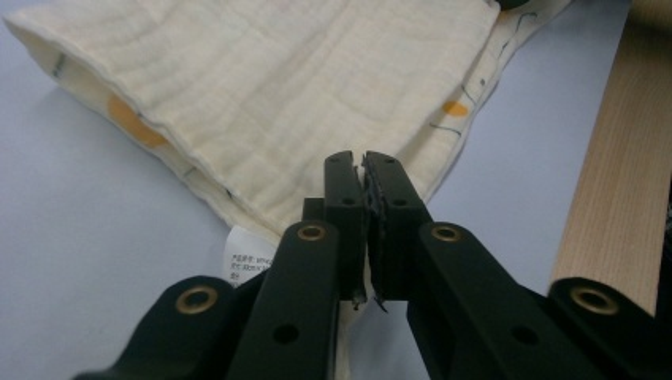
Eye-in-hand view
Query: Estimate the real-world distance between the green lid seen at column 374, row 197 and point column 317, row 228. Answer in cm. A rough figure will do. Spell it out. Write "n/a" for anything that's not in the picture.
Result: n/a
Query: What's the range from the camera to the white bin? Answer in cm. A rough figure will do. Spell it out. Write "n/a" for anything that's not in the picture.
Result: n/a
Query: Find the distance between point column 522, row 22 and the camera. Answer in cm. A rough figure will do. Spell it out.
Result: Nineteen centimetres.
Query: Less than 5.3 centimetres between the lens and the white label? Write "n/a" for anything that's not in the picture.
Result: No.
